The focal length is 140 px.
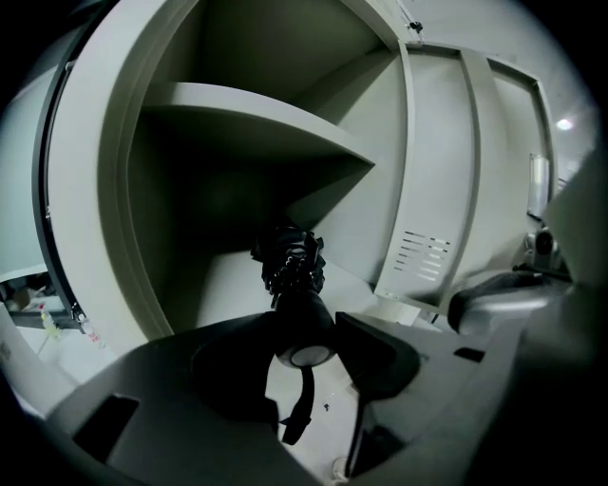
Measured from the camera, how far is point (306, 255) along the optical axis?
127mm

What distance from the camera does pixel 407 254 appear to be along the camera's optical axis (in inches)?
7.11

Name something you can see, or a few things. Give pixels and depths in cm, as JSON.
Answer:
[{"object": "folded black umbrella", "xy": [291, 266], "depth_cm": 12.0}]

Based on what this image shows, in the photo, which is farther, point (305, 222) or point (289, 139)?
point (305, 222)

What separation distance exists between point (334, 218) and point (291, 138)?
172 mm

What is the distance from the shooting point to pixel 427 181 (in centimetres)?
14.4

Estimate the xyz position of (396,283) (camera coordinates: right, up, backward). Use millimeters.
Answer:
(143, -62, -195)

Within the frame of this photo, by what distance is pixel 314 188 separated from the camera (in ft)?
1.038

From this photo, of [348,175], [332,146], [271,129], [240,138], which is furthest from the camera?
[348,175]

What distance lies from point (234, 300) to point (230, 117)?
0.191 m

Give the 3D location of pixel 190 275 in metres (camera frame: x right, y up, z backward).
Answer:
(-0.181, -0.052, -0.191)

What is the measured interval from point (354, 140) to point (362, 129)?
87 mm

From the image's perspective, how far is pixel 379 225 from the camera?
204 mm

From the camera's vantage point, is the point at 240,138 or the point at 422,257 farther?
the point at 422,257

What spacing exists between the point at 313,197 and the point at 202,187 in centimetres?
30.9

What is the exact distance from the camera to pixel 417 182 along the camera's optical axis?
153mm

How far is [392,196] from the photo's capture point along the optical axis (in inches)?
7.10

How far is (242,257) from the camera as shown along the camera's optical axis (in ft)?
0.913
